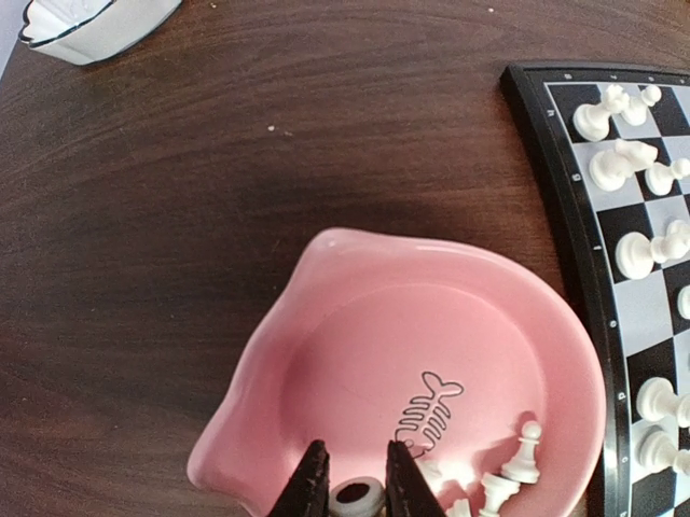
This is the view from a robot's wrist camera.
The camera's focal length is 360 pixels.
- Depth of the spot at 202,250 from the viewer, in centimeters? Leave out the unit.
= 15.3
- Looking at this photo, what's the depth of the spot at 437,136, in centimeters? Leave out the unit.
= 15.4
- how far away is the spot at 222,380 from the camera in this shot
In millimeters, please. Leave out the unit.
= 145
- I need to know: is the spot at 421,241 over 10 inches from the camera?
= no
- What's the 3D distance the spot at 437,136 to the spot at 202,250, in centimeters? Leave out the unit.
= 11.8
